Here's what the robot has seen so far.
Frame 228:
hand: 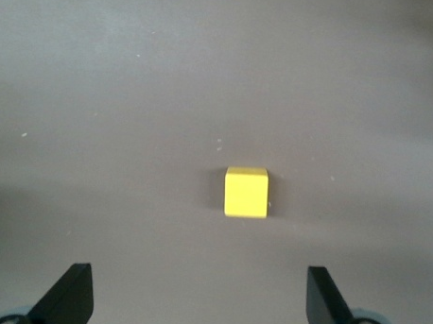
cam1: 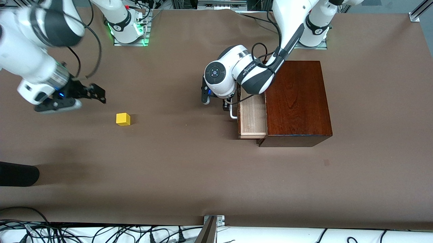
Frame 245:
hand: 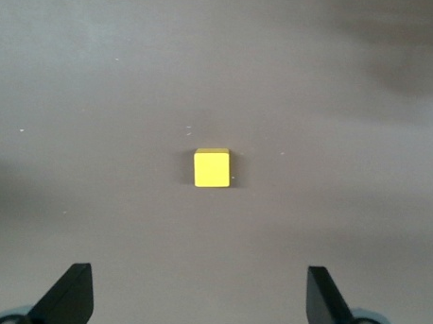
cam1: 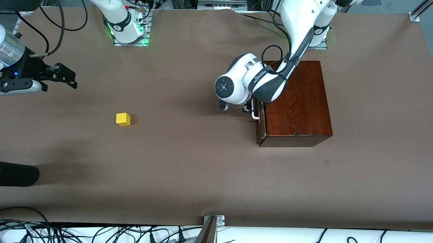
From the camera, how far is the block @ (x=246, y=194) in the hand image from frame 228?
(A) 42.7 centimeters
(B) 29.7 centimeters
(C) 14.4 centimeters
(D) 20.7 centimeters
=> A
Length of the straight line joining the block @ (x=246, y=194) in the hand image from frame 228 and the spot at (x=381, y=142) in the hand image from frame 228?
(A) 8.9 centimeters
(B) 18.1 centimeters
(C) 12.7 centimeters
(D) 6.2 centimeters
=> B
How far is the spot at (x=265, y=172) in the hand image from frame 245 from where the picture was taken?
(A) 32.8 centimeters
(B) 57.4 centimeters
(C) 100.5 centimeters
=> B
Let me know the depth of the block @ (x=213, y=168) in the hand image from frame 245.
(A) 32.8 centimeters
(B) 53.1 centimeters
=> B
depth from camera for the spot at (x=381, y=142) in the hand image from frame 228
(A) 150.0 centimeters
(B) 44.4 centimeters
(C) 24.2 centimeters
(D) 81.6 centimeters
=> B
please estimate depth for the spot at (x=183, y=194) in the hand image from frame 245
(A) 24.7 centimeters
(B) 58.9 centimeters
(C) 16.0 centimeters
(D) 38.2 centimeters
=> B
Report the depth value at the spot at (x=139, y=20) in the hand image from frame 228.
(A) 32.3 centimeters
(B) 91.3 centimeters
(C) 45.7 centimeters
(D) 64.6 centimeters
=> C
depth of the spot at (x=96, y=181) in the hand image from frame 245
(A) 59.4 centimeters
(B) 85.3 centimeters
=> A
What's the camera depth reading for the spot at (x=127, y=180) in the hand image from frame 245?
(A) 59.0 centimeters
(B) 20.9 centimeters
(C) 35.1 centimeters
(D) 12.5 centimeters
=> A
